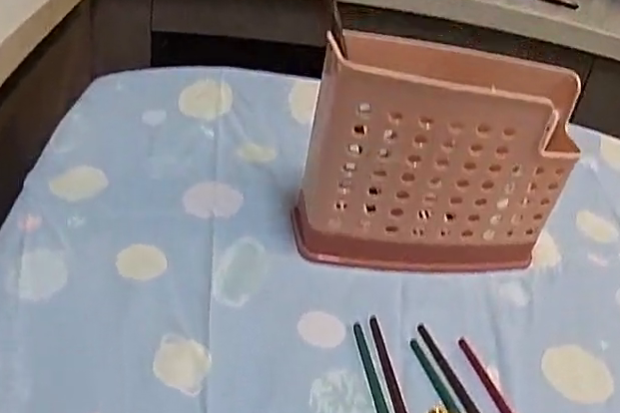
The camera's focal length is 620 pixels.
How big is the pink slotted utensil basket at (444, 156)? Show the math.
True size ≈ 15.9 cm
Edges: (421, 271), (460, 48)
Size in pixels = √((460 - 421)² + (271 - 48)²) = 226 px
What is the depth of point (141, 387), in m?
0.316
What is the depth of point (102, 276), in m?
0.367
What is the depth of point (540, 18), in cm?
86.5
